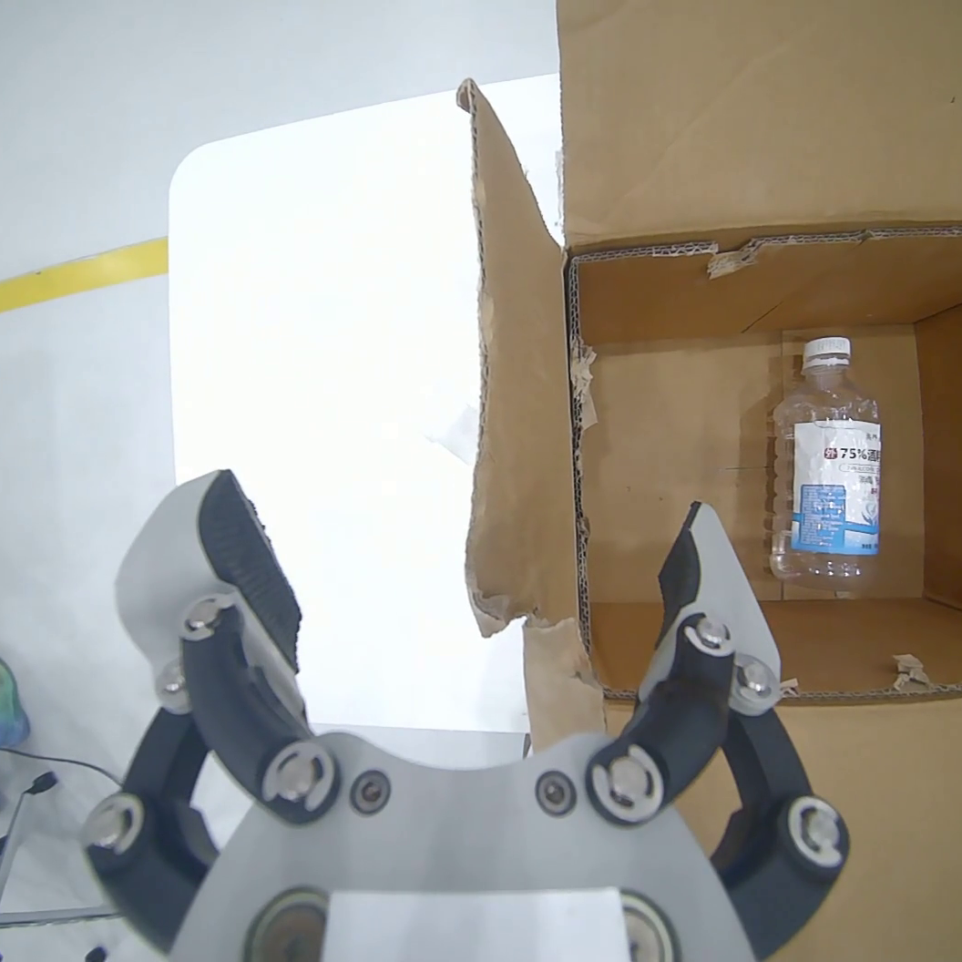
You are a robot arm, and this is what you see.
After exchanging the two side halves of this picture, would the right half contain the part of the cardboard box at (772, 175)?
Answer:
no
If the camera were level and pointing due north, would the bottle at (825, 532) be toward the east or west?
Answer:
east
